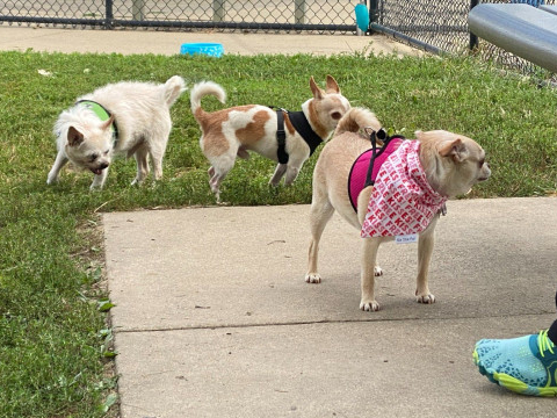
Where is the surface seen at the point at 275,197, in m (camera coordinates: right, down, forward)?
(-0.02, -0.06, 5.64)

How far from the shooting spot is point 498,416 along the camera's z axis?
2.85 m

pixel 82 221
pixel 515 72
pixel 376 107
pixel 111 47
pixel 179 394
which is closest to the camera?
pixel 179 394

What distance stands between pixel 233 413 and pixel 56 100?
5.79 metres

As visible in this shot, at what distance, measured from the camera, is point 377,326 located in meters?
3.69

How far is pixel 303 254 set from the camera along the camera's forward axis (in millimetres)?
4596

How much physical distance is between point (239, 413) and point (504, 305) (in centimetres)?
142

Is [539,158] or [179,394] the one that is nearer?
[179,394]

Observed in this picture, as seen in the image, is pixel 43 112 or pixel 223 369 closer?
pixel 223 369

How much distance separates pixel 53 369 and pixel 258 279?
4.01ft

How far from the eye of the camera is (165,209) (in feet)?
17.9

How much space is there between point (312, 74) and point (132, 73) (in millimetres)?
1726

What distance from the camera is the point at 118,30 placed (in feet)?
42.0

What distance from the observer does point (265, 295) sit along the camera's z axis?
13.2ft

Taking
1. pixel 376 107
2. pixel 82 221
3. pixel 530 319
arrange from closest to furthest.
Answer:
pixel 530 319 < pixel 82 221 < pixel 376 107

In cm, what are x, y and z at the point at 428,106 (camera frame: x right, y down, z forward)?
(119, -81, 760)

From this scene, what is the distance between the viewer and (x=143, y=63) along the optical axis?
983cm

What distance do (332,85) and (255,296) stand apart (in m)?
2.41

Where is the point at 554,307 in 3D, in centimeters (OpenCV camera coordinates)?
(111, 39, 384)

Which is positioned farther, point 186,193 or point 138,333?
point 186,193

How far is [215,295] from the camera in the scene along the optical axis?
400cm

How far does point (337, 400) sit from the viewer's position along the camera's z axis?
2.99 m

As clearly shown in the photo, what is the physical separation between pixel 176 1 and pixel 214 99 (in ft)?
23.2
